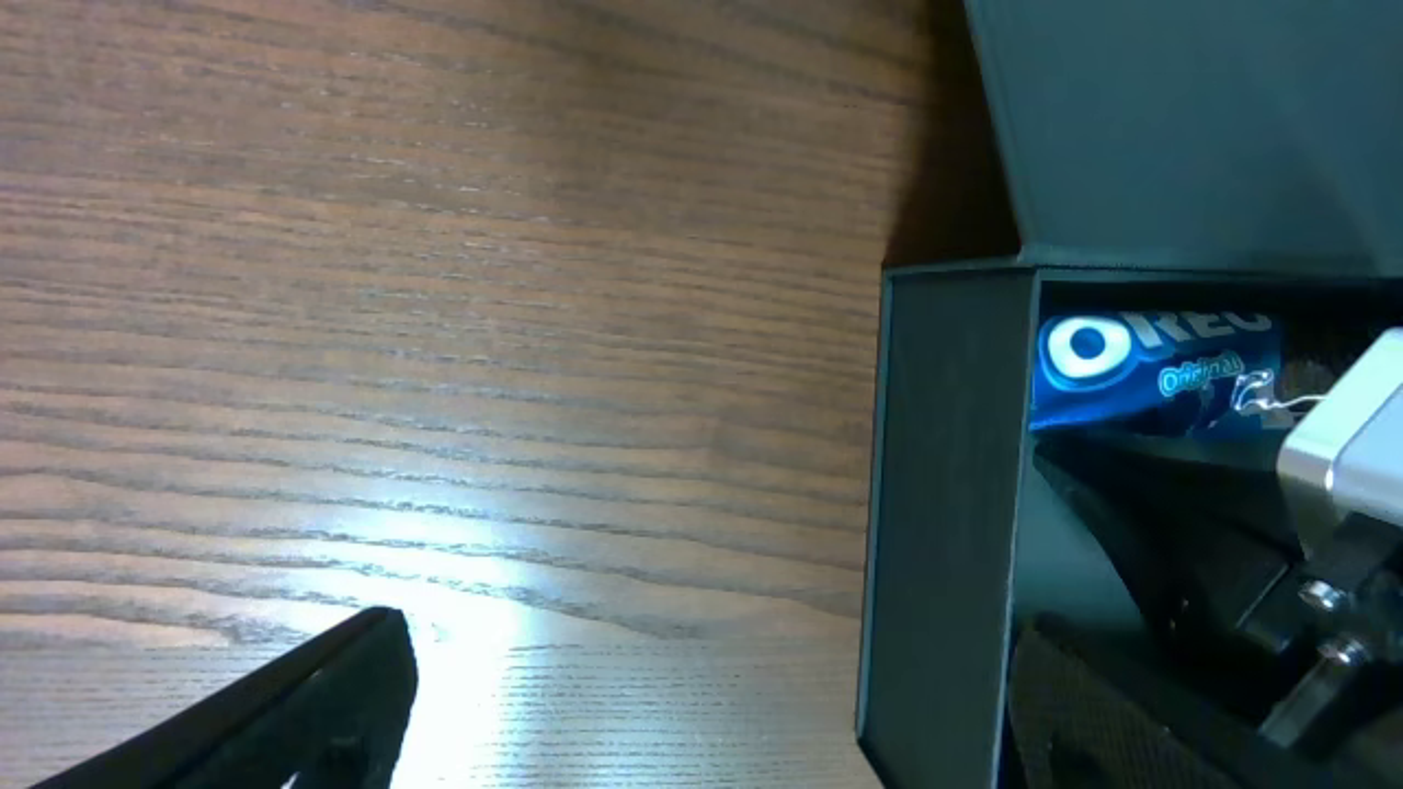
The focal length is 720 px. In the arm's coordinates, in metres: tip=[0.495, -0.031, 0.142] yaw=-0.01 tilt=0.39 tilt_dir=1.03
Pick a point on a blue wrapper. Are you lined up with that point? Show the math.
Blue wrapper: at (1136, 369)
Where the gripper would land: (612, 441)
Offset right in the image ≈ 0.162 m
Offset up in the image ≈ 0.028 m
Image right, in the arm's axes = (cos(yaw), sin(yaw)) = (cos(-0.01), sin(-0.01)) = (1.000, -0.010)
Image up, in the arm's axes = (-sin(yaw), cos(yaw)) = (0.010, 1.000)
Move = offset right × image right + offset up × image up = 0.162 × (1.000, -0.010) + 0.028 × (0.010, 1.000) = (0.162, 0.026) m
Target = tip + move = (0.495, -0.031) + (0.162, 0.026) = (0.657, -0.005) m
Length of the move = √(0.162² + 0.026²) = 0.164 m
Lined up (within 0.02 m)? 0.164 ≥ 0.02, so no
